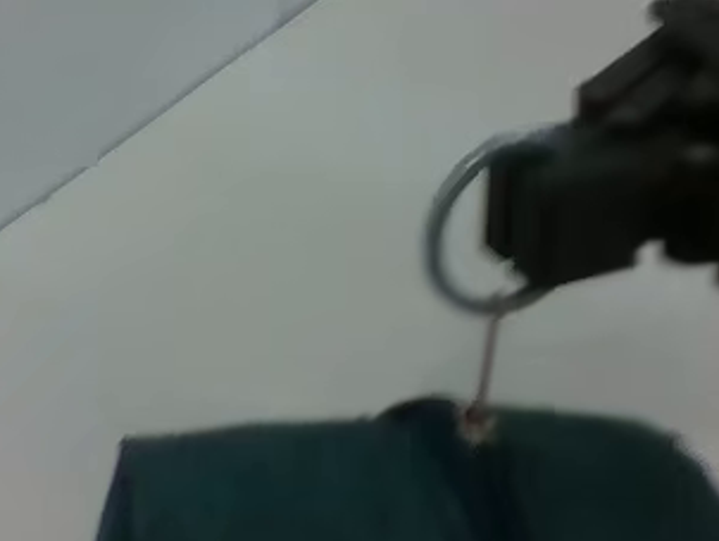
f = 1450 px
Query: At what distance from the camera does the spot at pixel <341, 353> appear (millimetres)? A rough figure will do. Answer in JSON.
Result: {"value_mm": 514}
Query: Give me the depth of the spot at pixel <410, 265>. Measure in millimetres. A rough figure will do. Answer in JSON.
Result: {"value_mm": 554}
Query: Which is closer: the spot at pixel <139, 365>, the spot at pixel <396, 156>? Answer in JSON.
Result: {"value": "spot at pixel <139, 365>"}
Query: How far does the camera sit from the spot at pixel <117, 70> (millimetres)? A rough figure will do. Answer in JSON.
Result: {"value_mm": 571}
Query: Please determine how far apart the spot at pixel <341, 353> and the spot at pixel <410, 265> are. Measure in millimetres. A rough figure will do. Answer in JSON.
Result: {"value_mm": 57}
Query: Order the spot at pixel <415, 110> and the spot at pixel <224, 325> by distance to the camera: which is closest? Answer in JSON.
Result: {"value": "spot at pixel <224, 325>"}
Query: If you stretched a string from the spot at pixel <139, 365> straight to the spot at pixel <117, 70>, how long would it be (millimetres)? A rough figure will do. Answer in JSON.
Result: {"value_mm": 134}
